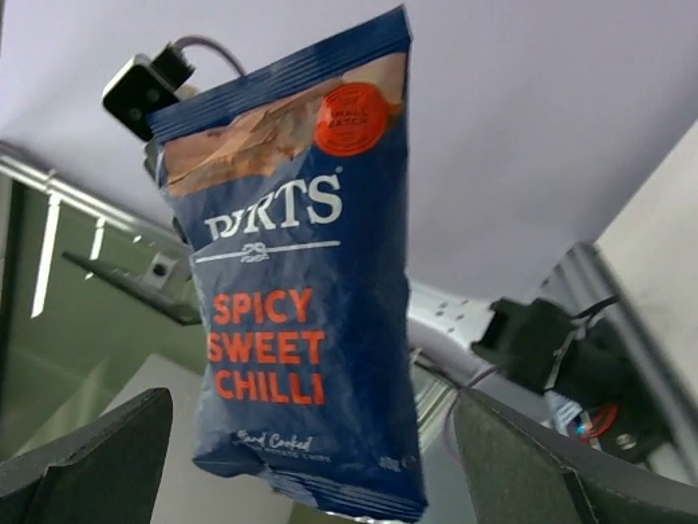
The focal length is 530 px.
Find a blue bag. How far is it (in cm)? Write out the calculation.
Pixel: (283, 170)
Opposite edges: (278, 61), (293, 499)
Apparent size = sqrt((293 - 278)^2 + (499 - 61)^2) = 438 px
True size ≈ 18.6 cm
Depth = focal length * true size / apparent size = 530 * 18.6 / 438 = 22.5 cm
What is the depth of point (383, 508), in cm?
20.3
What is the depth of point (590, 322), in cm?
63.2
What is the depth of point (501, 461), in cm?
11.2
